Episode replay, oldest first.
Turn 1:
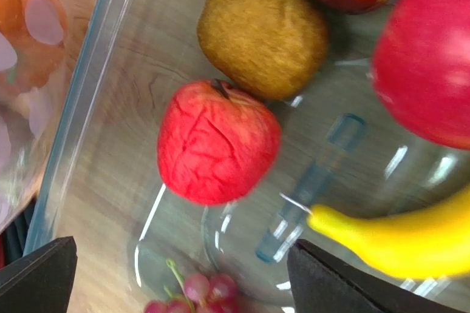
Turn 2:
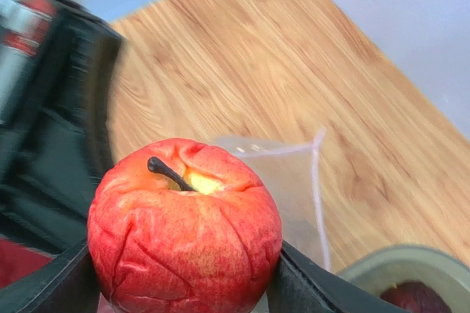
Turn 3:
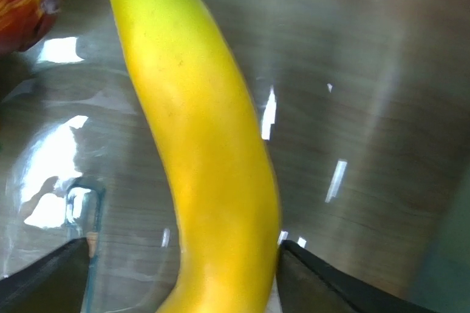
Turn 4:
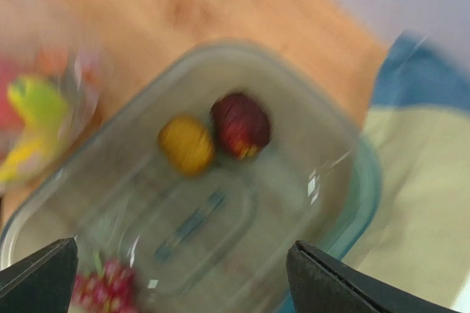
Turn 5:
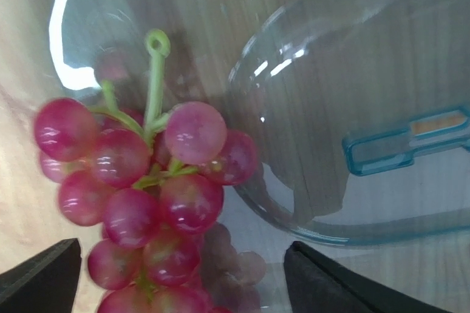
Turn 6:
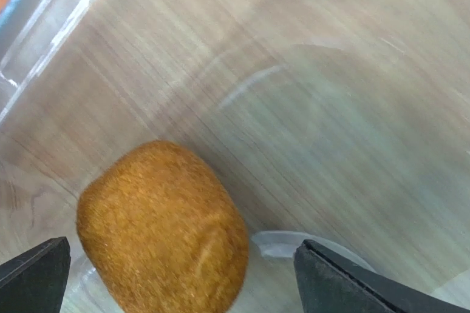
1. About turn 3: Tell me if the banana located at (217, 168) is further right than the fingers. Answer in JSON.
{"result": true}
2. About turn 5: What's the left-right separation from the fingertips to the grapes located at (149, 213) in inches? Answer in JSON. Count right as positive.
{"right_in": -0.3}
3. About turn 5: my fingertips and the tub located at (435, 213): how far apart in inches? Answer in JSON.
{"result_in": 3.7}
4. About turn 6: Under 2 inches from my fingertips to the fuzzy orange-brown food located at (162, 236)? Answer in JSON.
{"result": true}
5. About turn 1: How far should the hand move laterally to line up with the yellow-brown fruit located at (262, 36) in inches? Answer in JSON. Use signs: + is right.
{"right_in": 1.5}
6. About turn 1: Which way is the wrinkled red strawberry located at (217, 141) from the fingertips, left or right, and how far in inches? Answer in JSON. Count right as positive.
{"right_in": 0.7}
